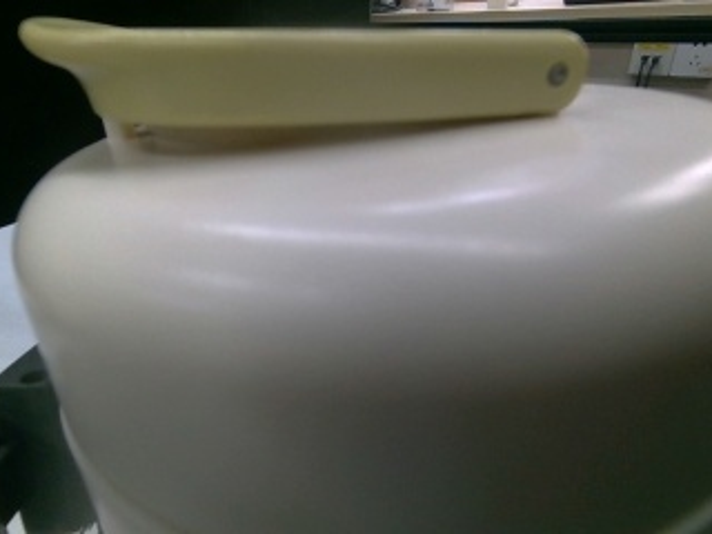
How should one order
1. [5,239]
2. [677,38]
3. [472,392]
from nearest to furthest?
[472,392] → [5,239] → [677,38]

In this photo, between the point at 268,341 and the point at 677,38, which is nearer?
the point at 268,341

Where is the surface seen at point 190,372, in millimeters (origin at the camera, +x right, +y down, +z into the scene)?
(-17, 11, 48)

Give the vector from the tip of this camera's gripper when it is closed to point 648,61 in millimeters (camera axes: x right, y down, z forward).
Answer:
(668, -481, 1019)

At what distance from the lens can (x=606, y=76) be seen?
1196 millimetres

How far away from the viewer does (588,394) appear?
4.7cm

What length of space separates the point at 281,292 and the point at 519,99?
4.3 centimetres

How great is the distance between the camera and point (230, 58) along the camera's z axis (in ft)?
0.182

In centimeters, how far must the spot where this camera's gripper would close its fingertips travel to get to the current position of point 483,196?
6.2

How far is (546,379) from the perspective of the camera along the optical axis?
0.151 ft

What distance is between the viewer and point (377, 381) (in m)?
0.046

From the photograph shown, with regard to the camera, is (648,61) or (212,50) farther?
(648,61)

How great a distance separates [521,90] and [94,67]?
54 mm

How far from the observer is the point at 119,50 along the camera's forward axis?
0.054 m

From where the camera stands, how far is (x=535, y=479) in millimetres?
50

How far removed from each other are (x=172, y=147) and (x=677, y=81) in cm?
138.0

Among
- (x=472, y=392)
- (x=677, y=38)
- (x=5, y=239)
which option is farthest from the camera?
(x=677, y=38)

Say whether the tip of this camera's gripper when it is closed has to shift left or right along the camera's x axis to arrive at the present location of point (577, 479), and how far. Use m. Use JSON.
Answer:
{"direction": "right", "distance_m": 0.019}

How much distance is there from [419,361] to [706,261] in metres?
0.031

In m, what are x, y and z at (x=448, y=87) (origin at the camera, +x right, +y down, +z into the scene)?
(0.012, -0.023, 0.062)

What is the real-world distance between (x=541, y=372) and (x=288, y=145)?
0.041 m

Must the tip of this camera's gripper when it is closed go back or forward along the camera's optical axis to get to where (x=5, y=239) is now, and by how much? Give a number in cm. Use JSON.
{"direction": "forward", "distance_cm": 26.9}

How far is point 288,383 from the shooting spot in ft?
0.151

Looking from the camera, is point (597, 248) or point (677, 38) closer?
point (597, 248)

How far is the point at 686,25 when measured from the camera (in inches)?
40.72

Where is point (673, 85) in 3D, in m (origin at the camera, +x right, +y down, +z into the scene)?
(0.737, -0.422, 1.146)

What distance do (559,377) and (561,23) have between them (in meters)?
1.347
